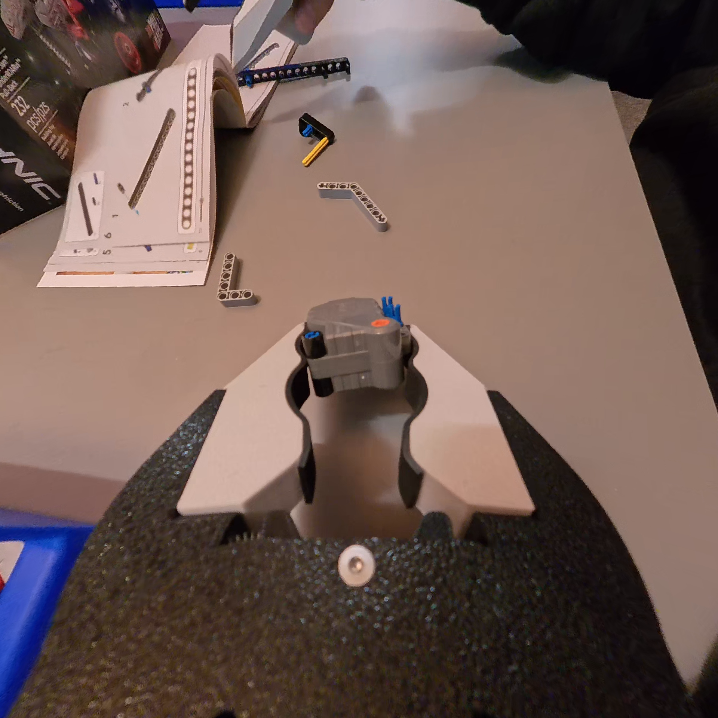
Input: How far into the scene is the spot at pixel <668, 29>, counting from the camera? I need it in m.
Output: 0.229 m.
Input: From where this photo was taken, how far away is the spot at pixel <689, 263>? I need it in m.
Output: 0.184 m.
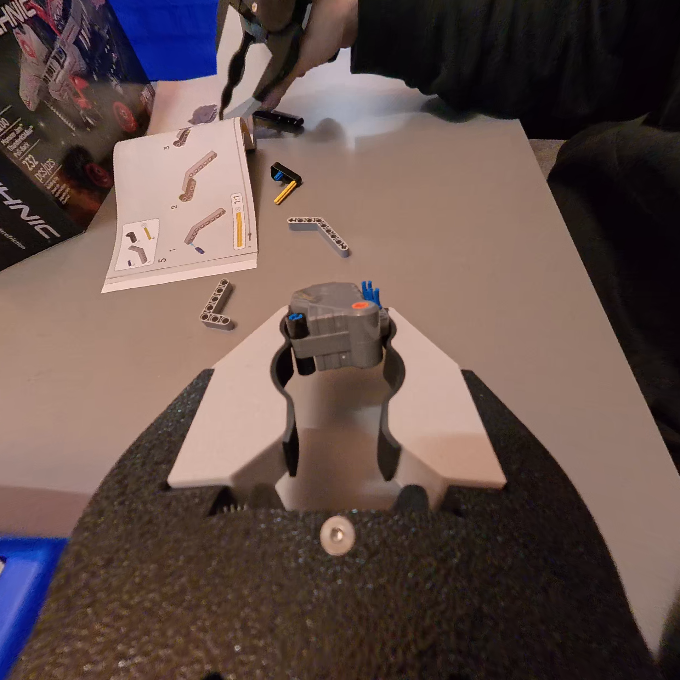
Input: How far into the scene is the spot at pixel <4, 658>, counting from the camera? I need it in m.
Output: 0.087 m.
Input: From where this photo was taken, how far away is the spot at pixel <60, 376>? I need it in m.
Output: 0.193 m.
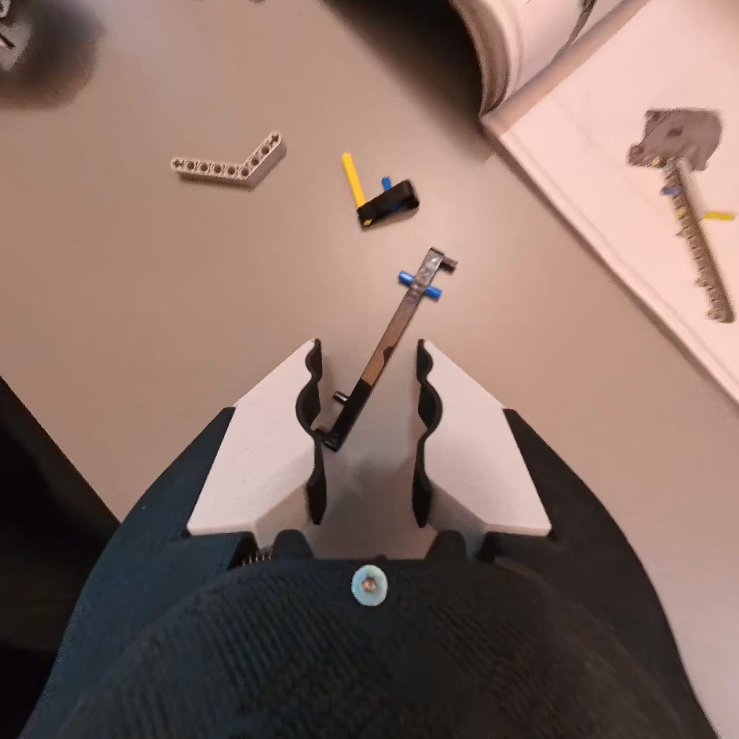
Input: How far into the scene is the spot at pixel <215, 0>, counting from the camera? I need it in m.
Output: 0.175 m.
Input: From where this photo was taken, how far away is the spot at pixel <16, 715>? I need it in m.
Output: 0.166 m.
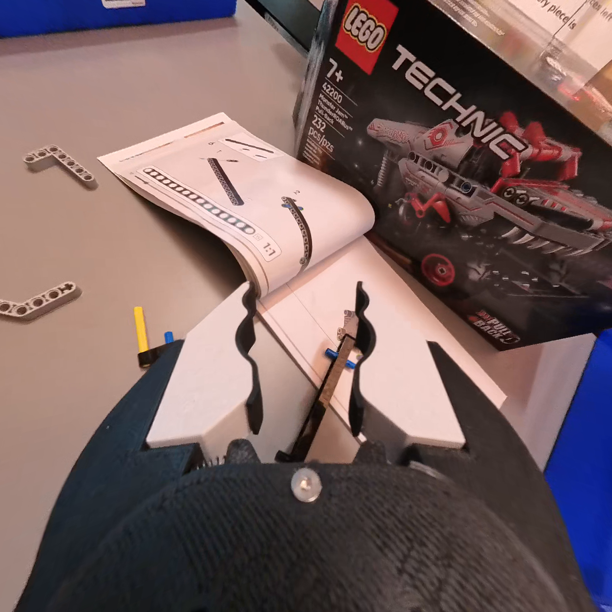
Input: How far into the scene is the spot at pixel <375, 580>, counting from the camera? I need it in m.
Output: 0.039 m.
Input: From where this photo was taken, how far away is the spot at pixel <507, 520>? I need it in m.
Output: 0.048 m.
